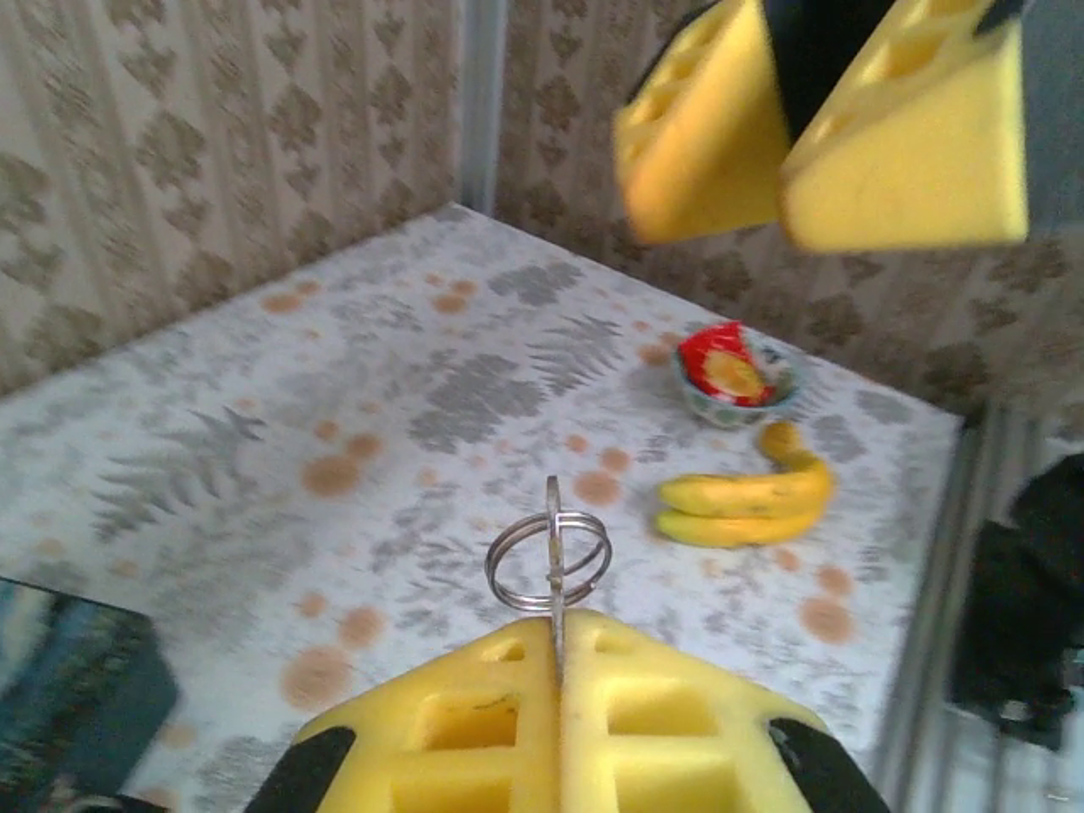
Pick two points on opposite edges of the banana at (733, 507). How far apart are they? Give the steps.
Real size ≈ 14.0 cm
Opposite edges: (676, 539), (821, 459)
Size in pixels = √((821 - 676)² + (539 - 459)²) = 166 px
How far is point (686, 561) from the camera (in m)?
0.516
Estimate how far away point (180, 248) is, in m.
0.652
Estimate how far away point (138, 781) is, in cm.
35.6
